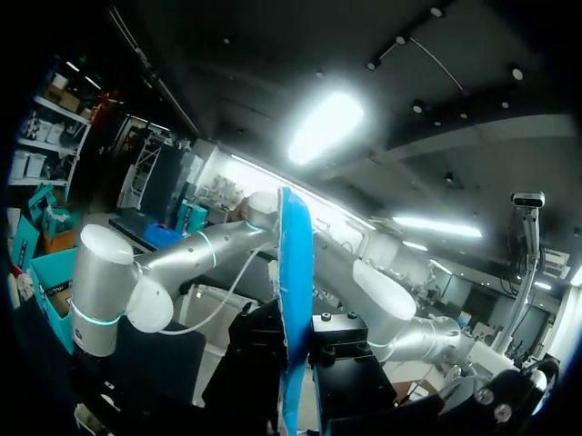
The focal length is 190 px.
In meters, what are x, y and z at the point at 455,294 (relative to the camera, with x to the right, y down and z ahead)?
(4.898, 2.198, 4.379)

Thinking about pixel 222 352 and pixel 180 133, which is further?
pixel 180 133

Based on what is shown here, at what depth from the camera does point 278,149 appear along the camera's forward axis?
158.78 inches

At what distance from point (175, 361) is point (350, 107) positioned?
1.96 metres

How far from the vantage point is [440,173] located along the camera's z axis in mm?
2245

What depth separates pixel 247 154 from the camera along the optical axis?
4.40 m

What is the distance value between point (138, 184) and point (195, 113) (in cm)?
207.4

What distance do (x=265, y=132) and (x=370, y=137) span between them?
2137 millimetres

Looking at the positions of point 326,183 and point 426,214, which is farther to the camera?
point 326,183

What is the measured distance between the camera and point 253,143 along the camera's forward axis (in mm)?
4313

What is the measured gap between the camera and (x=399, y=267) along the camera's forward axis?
5229 millimetres

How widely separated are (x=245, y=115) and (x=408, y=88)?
2.91m

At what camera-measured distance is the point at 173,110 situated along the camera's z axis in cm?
317.3

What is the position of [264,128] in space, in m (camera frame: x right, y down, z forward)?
(-0.736, -1.922, 3.388)

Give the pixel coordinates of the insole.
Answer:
(293, 299)

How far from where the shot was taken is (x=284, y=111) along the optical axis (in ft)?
8.47

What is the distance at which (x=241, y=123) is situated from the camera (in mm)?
3501

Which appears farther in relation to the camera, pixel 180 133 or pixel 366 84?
pixel 180 133
